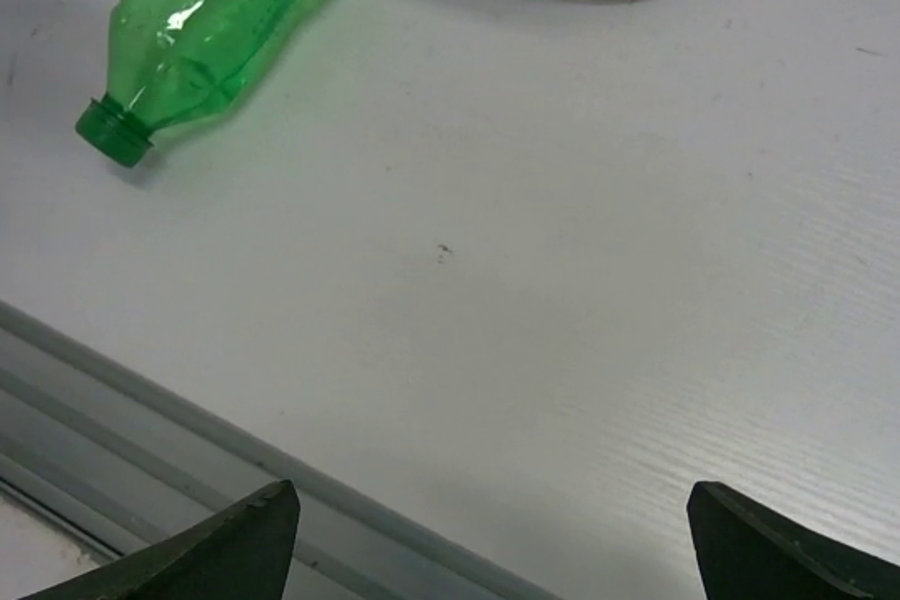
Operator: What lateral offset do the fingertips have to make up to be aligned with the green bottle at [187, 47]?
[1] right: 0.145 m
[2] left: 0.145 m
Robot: 2
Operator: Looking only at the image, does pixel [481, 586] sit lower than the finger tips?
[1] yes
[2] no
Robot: 1
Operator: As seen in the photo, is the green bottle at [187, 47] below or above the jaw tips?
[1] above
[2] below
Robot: 1
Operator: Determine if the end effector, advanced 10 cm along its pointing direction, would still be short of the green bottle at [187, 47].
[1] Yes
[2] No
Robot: 1
